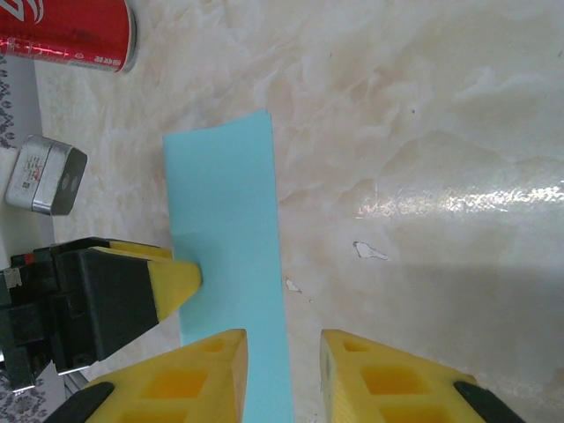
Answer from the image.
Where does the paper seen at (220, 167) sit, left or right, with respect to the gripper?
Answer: Left
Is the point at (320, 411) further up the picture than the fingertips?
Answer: No
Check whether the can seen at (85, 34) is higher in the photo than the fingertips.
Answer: Yes
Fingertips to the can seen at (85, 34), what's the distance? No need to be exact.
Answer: 29cm
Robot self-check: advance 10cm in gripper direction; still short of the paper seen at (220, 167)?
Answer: Yes
